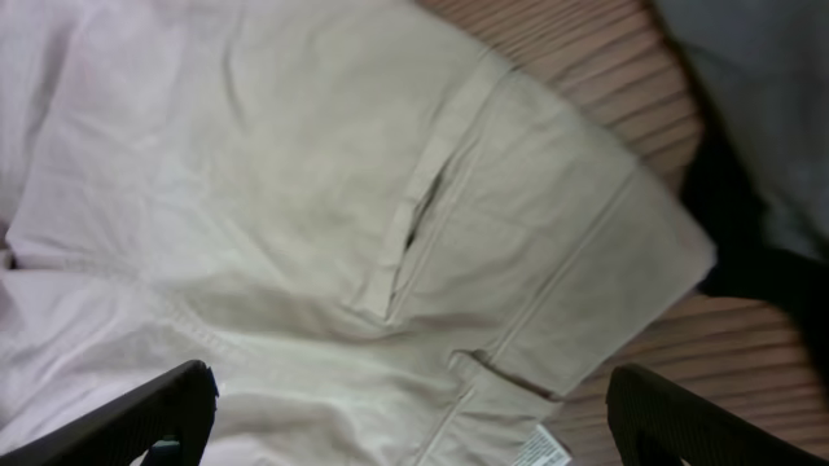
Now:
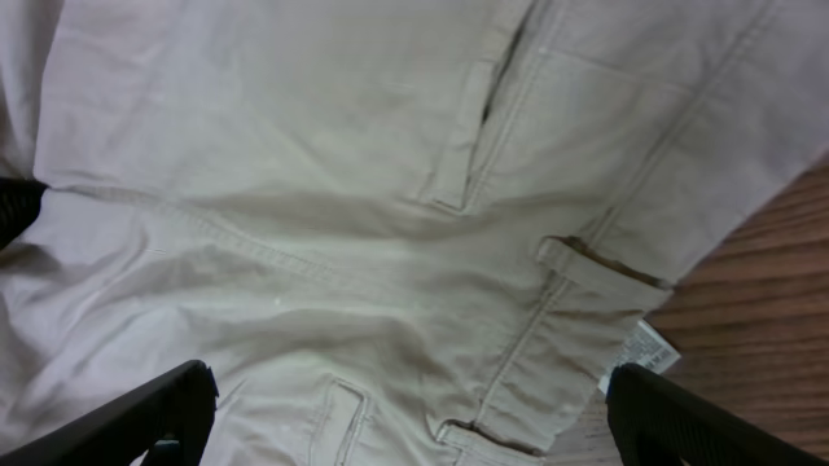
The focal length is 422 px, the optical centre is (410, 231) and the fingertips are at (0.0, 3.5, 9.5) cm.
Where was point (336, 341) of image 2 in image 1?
[276, 424]
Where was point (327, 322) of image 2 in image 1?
[269, 406]
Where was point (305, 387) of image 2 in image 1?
out of view
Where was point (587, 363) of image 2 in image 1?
[492, 460]
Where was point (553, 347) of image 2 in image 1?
[463, 444]
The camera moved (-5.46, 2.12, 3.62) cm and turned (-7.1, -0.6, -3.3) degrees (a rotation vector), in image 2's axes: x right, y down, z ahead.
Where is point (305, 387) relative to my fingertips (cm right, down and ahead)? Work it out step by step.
In image 1: out of view, so can't triangulate
Estimated depth ≈ 24.0 cm
Right of the camera ≈ -6.1 cm
Down from the camera ≈ 9.0 cm
Offset = (right, down, depth) - fingertips = (-6.1, 9.0, 24.0) - (0.0, 3.5, 9.5) = (-6.1, 5.5, 14.5) cm
Between the fingers? no
